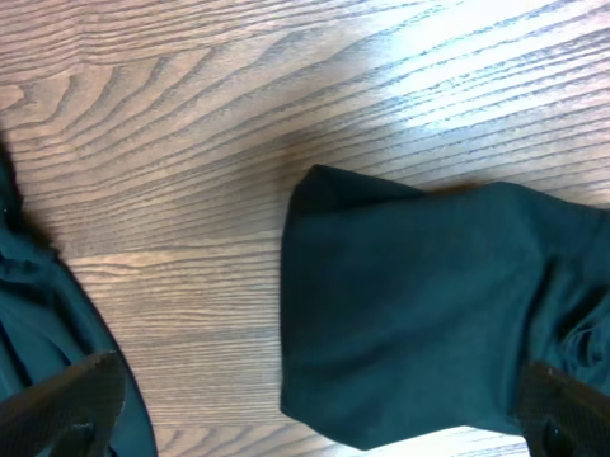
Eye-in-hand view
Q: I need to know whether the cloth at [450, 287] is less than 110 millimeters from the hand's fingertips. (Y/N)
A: N
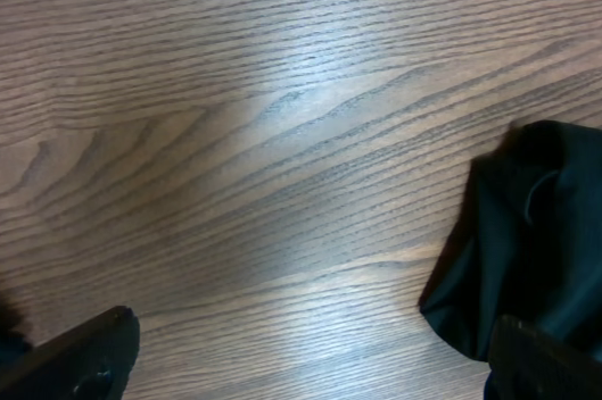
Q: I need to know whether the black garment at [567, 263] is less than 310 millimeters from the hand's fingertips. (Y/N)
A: Y
